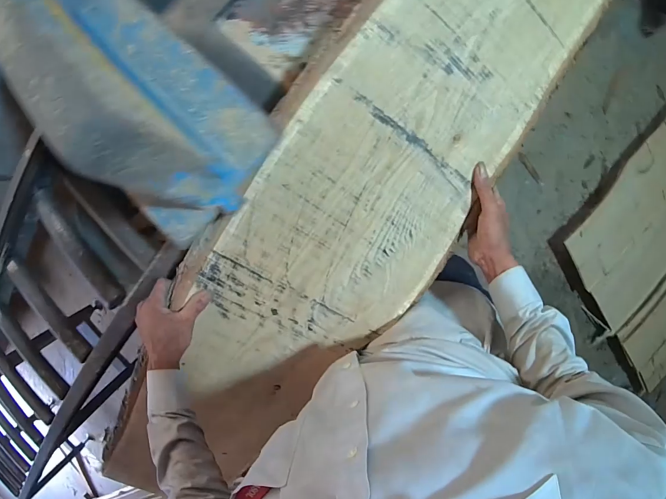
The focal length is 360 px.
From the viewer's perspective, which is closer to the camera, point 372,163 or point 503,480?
point 503,480

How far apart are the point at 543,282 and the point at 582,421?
1473 mm

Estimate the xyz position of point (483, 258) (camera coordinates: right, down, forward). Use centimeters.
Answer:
(21.6, 1.5, 48.8)

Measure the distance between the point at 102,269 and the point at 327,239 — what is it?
0.46 m

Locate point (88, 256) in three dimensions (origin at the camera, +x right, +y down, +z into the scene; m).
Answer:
(-0.474, 0.024, 0.584)

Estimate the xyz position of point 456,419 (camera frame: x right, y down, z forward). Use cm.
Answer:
(9.6, 13.7, 25.3)

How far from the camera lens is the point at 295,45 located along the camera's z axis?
48.3 centimetres

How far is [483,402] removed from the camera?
26.8 centimetres

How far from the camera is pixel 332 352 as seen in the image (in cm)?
58.7

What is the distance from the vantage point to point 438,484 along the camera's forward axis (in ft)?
0.63

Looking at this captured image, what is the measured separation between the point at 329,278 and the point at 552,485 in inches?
15.94

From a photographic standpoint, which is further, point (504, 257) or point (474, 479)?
point (504, 257)

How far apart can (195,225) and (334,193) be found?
0.18m

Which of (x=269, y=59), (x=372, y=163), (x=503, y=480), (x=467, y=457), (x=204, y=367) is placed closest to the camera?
(x=503, y=480)

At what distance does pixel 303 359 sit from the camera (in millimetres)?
586

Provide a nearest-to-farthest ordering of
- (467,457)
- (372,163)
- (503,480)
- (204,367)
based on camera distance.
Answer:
(503,480) < (467,457) < (372,163) < (204,367)

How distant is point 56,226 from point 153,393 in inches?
15.99

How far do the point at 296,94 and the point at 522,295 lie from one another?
39.6 cm

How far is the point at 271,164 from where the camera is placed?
16.72 inches

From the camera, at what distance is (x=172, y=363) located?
47.7cm

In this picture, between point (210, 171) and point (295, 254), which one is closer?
point (210, 171)

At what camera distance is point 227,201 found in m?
0.36

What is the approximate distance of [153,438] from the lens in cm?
41.5
